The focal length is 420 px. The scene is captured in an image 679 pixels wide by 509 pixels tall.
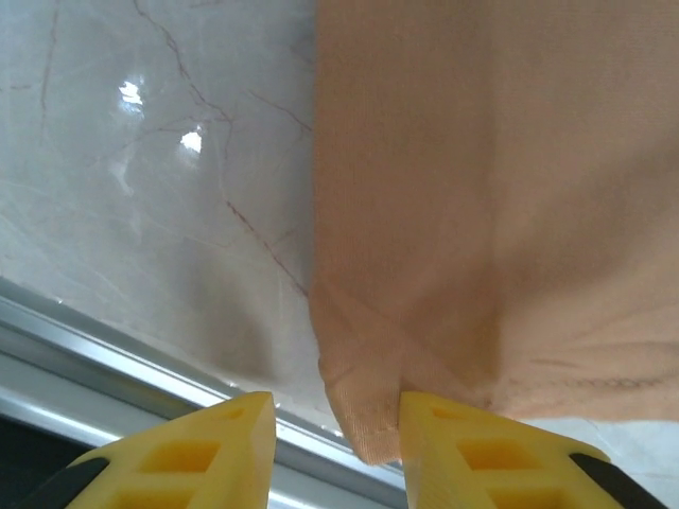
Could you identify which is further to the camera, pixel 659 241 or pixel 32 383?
pixel 32 383

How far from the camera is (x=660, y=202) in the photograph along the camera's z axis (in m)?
0.075

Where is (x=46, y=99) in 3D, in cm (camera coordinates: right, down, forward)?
(-4.6, -2.5, 6.6)

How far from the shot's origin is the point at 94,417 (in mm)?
104

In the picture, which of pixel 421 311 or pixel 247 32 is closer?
pixel 247 32

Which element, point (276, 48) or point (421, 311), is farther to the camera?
point (421, 311)

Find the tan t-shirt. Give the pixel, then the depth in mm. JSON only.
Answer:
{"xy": [477, 212], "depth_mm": 76}

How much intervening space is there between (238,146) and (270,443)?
2.31 inches

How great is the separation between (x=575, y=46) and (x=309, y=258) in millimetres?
56

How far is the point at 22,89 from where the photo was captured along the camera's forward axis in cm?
6.5

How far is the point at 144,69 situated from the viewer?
0.064 meters

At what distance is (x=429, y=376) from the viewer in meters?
0.093

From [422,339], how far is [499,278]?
0.067 feet

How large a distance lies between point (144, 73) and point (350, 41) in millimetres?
32

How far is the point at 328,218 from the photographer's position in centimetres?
7.6

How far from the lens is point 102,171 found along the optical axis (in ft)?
0.238

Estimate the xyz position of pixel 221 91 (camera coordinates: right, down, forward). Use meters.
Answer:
(-0.018, -0.026, 0.066)

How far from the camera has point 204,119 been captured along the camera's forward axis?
6.8 cm
